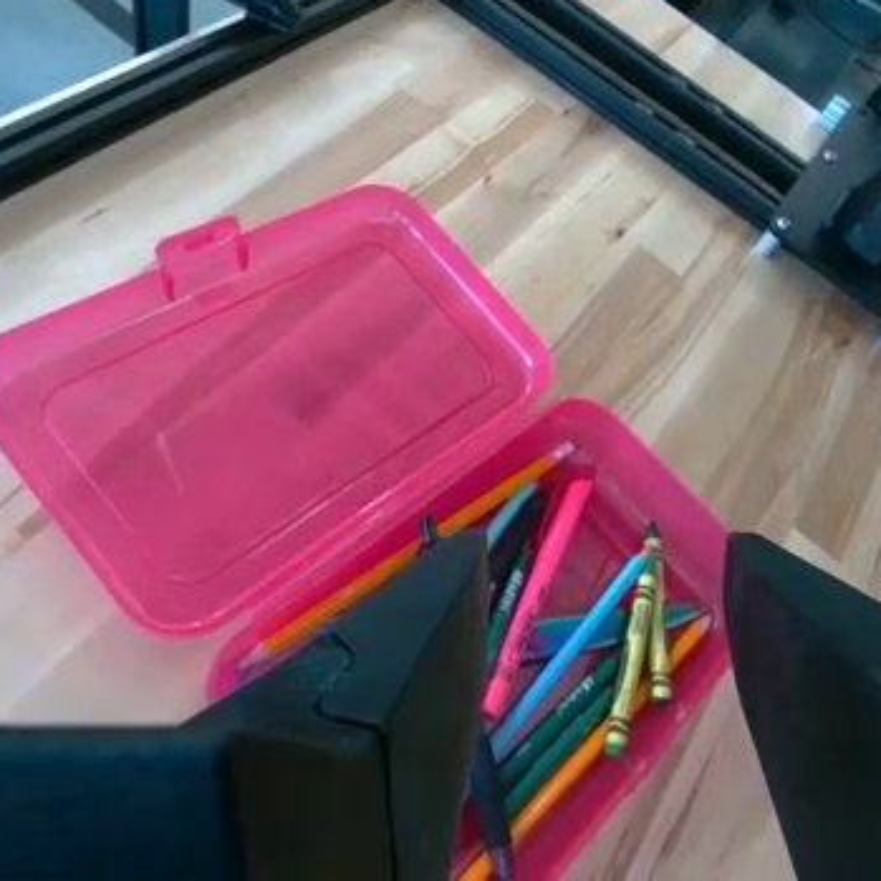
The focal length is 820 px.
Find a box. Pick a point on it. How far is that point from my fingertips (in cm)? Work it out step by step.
Where the fingertips would meet: at (618, 576), depth ~ 11.0 cm
Box: at (271, 402), depth ~ 37.9 cm
Ahead = object depth - fingertip depth = 37.9 - 11.0 = 26.9 cm
Right of the fingertips ~ -13.6 cm
Down from the fingertips ~ -3.3 cm
Total distance = sqrt(ahead**2 + right**2 + down**2) = sqrt(26.9**2 + (-13.6)**2 + (-3.3)**2) = 30.3 cm
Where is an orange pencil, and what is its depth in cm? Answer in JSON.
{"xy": [591, 750], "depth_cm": 33.3}
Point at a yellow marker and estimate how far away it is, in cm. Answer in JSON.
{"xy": [652, 536], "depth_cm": 39.5}
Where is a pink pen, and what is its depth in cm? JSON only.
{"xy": [569, 513], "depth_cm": 38.9}
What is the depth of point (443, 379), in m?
0.416
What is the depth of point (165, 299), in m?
0.351
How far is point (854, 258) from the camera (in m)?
0.553
